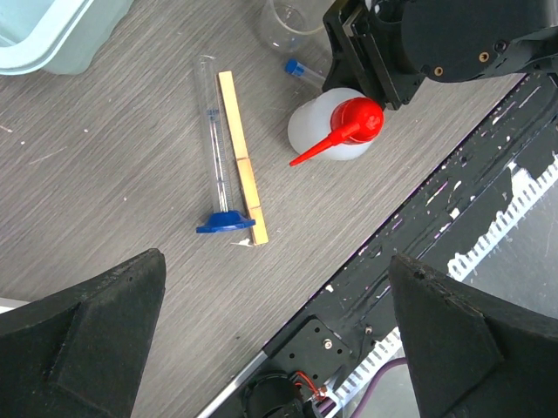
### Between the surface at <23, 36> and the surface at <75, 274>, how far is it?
around 8.7 inches

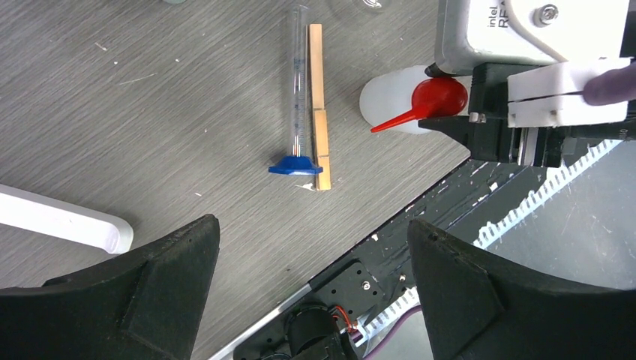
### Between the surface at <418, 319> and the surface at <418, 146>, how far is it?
around 9.6 inches

